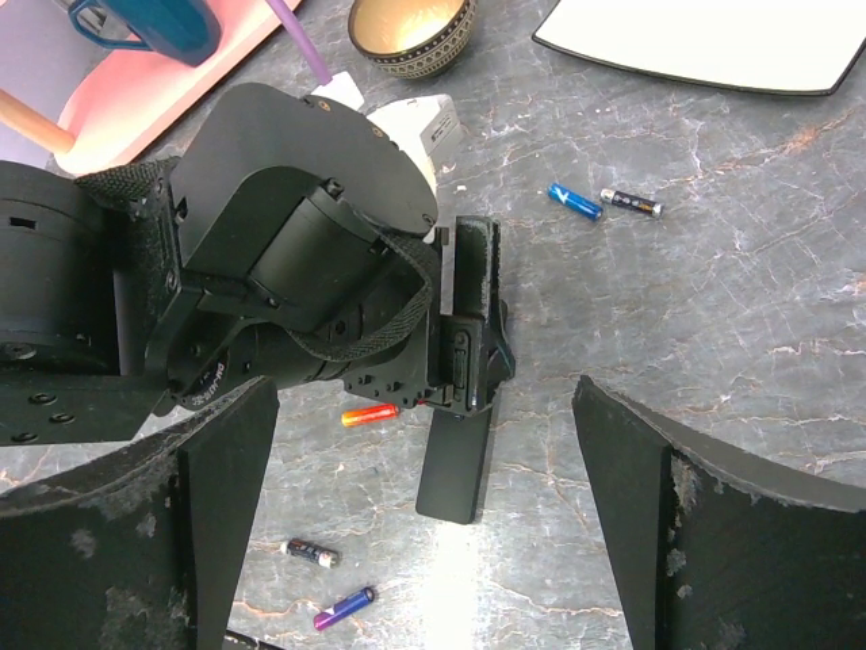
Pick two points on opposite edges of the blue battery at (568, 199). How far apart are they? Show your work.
True span ≈ 4.0 cm
Opposite edges: (550, 189), (599, 215)
Span in the image = √((599 - 550)² + (215 - 189)²) = 55 px
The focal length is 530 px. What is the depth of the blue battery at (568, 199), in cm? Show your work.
Distance from the camera = focal length × true span / span in the image = 530 × 4.0 / 55 = 38.5 cm
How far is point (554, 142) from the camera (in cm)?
40.4
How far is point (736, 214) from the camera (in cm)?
33.5
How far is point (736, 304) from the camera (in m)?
0.318
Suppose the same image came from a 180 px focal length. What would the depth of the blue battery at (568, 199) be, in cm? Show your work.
Distance from the camera = focal length × true span / span in the image = 180 × 4.0 / 55 = 13.1 cm
